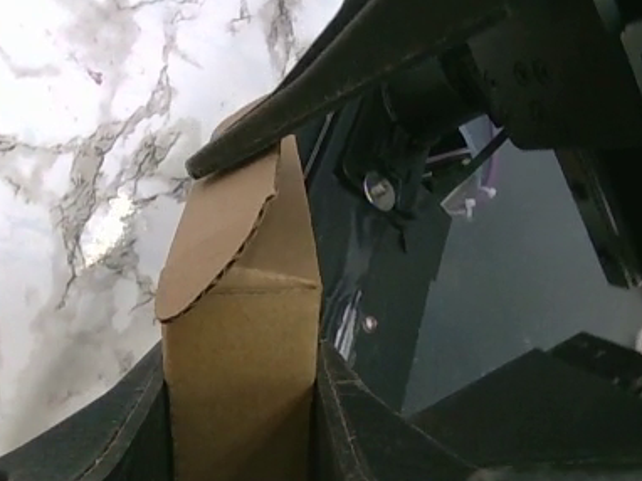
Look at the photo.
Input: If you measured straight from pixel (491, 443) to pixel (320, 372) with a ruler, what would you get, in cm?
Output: Looks like 5.9 centimetres.
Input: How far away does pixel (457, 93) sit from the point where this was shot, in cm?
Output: Approximately 46.7 centimetres.
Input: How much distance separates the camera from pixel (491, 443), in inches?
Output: Somewhere near 6.1 inches.
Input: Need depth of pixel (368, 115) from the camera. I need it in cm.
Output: Depth: 48.0 centimetres.
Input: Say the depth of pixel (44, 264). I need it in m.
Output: I'd say 0.293 metres.
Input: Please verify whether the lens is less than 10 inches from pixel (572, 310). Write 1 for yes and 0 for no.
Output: 0
